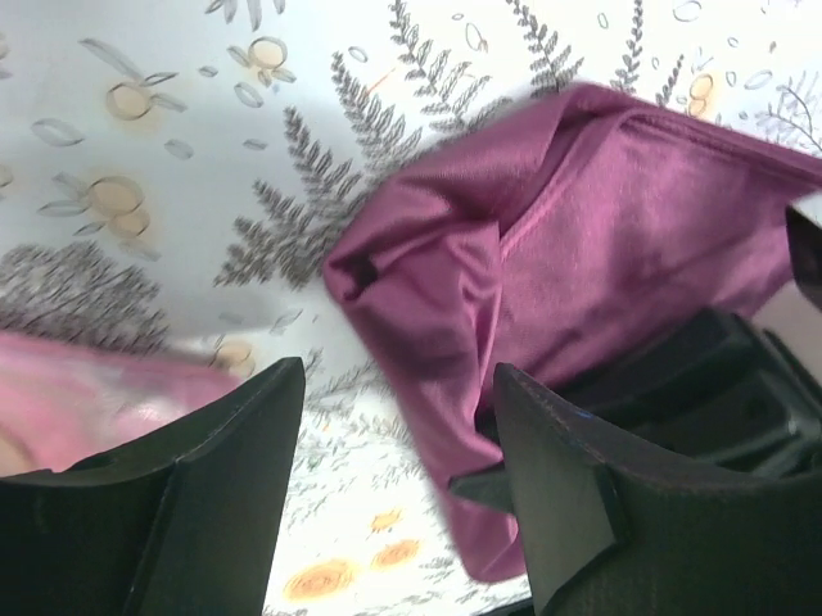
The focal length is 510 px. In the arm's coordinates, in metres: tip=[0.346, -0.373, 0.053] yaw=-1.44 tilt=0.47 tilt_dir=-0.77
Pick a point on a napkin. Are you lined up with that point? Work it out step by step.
Napkin: pixel (578, 244)
Spot straight below the gripper: (382, 350)
Gap right in the picture ≈ 0.081 m
Gap up in the picture ≈ 0.017 m
Picture right, in the arm's axes = (cos(yaw), sin(yaw)) = (cos(-1.44), sin(-1.44)) = (0.130, -0.991)
Picture up, in the arm's axes = (-sin(yaw), cos(yaw)) = (0.991, 0.130)
Move = gap right × picture right + gap up × picture up = 0.081 × (0.130, -0.991) + 0.017 × (0.991, 0.130) = (0.027, -0.078) m
Target = tip + move = (0.346, -0.373) + (0.027, -0.078) = (0.373, -0.451) m
Length of the move = √(0.027² + (-0.078)²) = 0.083 m
Lined up (within 0.02 m)? 0.083 ≥ 0.02, so no
